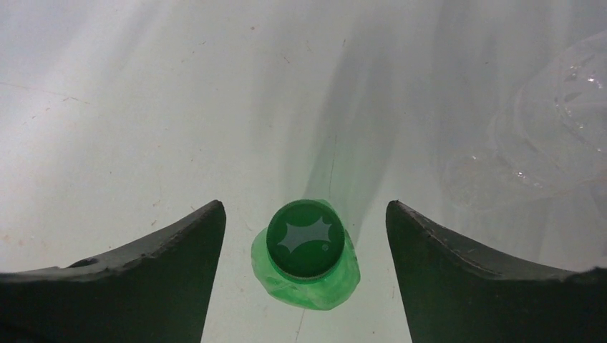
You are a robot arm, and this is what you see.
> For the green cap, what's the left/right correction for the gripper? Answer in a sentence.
I need to move sideways to line up with the green cap, and the move is 0.1cm right.
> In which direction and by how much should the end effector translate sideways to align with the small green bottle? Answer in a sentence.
Centering the tool tip on the small green bottle calls for a sideways translation of 0.1cm right.
